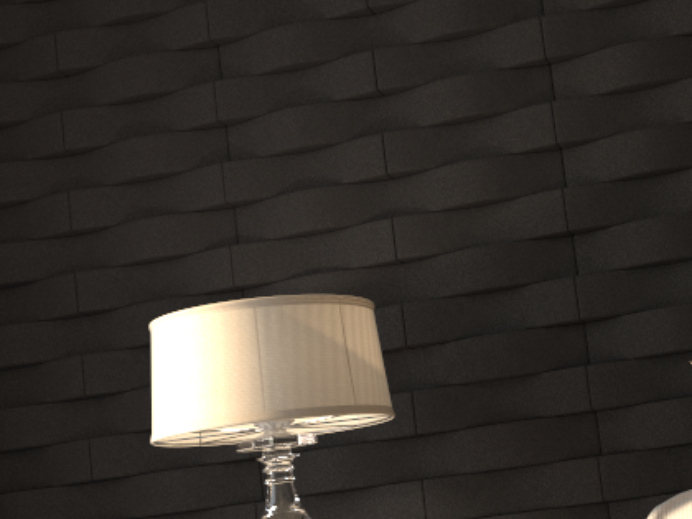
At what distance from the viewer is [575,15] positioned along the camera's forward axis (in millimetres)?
3249

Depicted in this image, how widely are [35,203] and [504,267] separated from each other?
1.20 metres

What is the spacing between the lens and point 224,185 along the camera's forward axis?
3.48 m

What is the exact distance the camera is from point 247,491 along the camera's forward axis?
3392mm

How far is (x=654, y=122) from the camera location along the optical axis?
125 inches

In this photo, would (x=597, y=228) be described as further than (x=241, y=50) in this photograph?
No

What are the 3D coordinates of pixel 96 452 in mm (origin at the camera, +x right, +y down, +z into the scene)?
(-577, 454, 3498)

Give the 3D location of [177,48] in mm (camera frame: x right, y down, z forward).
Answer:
(-396, -503, 3593)

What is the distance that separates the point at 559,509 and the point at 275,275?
2.82 feet

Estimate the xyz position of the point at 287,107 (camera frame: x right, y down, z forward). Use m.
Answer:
(-0.13, -0.36, 3.49)

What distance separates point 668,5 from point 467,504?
1.20 m

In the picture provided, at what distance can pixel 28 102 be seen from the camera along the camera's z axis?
372cm

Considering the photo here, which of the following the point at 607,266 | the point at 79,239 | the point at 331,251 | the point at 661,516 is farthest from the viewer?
the point at 79,239

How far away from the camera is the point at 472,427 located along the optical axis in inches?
127

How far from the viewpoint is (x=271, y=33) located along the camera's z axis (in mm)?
3495

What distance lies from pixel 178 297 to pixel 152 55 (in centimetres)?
59

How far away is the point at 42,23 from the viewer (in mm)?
3753

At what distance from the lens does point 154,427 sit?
2.77 m

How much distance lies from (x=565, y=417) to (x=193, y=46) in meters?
1.28

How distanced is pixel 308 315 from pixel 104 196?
3.53 ft

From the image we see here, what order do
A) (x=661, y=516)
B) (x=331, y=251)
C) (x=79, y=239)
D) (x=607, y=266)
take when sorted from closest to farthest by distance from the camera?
(x=661, y=516) → (x=607, y=266) → (x=331, y=251) → (x=79, y=239)

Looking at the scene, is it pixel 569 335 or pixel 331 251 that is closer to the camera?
pixel 569 335

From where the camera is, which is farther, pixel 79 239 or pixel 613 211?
pixel 79 239
